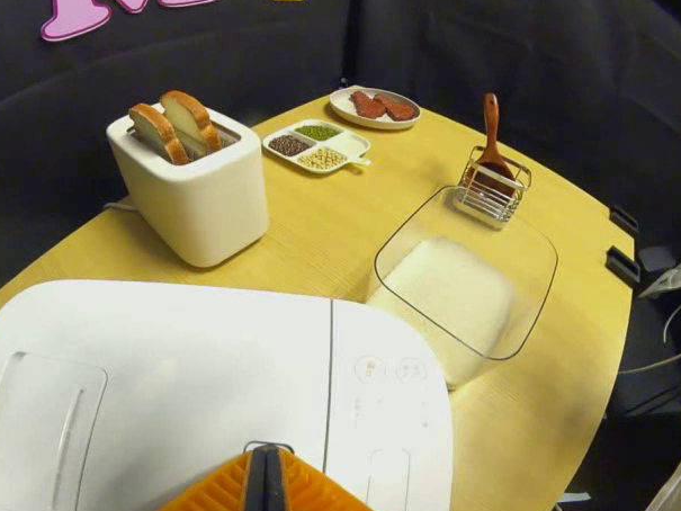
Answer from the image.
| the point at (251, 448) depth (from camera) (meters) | 0.132 |
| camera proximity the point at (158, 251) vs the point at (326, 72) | point at (158, 251) |
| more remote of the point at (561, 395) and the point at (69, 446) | point at (561, 395) |
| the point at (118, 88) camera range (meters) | 0.442 |
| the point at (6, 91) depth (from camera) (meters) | 0.283 |
